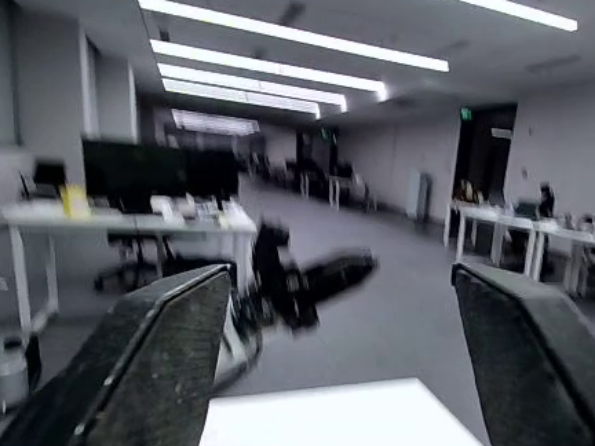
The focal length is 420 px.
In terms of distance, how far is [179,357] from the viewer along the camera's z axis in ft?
0.253

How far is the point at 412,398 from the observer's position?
0.731 m

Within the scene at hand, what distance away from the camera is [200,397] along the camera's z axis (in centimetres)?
8.5

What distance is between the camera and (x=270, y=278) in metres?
0.389

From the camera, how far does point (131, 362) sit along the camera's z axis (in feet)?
0.207

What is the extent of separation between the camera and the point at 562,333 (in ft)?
0.190
